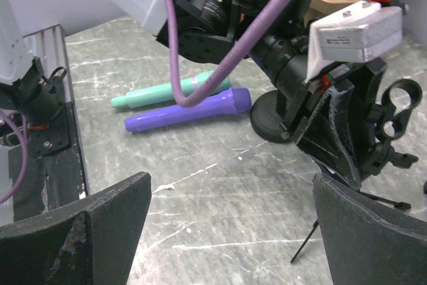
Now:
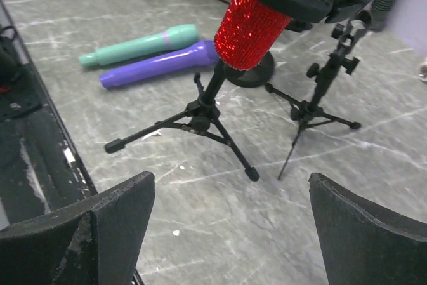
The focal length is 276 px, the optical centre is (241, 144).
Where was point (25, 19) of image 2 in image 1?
[78, 59]
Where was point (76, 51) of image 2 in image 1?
[113, 91]
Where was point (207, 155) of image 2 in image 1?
[218, 220]
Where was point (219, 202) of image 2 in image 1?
[221, 280]
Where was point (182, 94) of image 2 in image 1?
[204, 144]
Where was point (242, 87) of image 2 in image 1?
[270, 142]
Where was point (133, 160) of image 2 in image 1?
hidden
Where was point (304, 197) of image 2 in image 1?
out of view
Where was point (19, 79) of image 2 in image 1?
[57, 118]
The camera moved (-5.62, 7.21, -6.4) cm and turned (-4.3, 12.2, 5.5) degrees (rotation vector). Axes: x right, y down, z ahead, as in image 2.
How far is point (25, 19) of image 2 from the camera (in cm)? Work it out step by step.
In image 1: (78, 59)
Lens distortion: small
Corrected for the turn = (78, 59) rotated by (4.3, -12.2, -5.5) degrees = (-31, 41)
Parallax in x = -31 − 25 = -56 px
Pixels from centre = -31 − 241 = -272 px
Depth = (focal length × move right − pixels from centre × move ahead) ÷ parallax = (276 × (-5.62) − (-272) × (-6.4)) ÷ (-56) = (-1551.12 − 1740.8) ÷ (-56) = -3291.92 ÷ (-56) = 58.8 cm
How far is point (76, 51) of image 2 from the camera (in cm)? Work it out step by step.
In image 1: (113, 91)
Lens distortion: small
Corrected for the turn = (113, 91) rotated by (4.3, -12.2, -5.5) degrees = (23, 78)
Parallax in x = 23 − 76 = -53 px
Pixels from centre = 23 − 241 = -218 px
Depth = (focal length × move right − pixels from centre × move ahead) ÷ parallax = (276 × (-5.62) − (-218) × (-6.4)) ÷ (-53) = (-1551.12 − 1395.2) ÷ (-53) = -2946.32 ÷ (-53) = 55.6 cm
